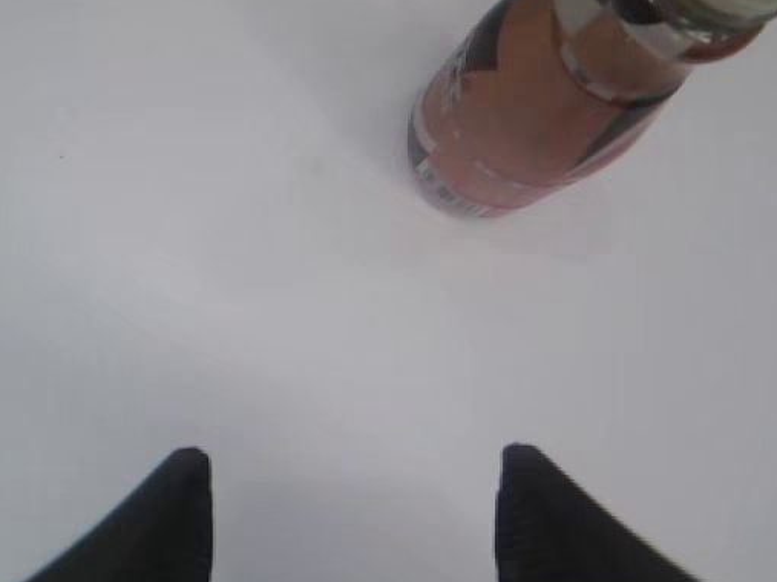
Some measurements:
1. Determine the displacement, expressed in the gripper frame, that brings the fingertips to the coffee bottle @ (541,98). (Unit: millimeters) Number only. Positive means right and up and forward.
[47, 53, 95]
